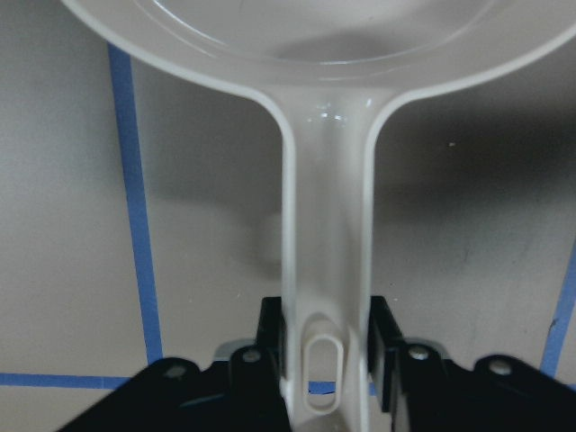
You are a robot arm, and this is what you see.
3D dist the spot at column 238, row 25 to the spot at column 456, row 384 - 16 cm
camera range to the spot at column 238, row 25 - 18 cm
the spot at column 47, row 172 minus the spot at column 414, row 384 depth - 12 cm
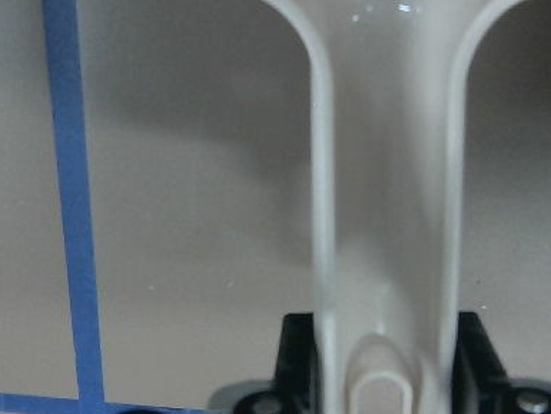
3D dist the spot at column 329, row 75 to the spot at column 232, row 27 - 5 cm
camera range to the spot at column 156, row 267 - 23 cm
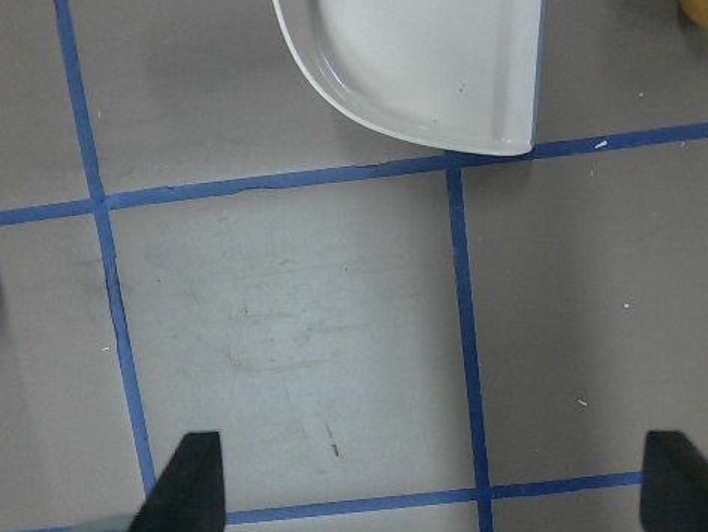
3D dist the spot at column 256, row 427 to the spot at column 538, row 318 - 21 cm
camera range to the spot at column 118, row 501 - 52 cm
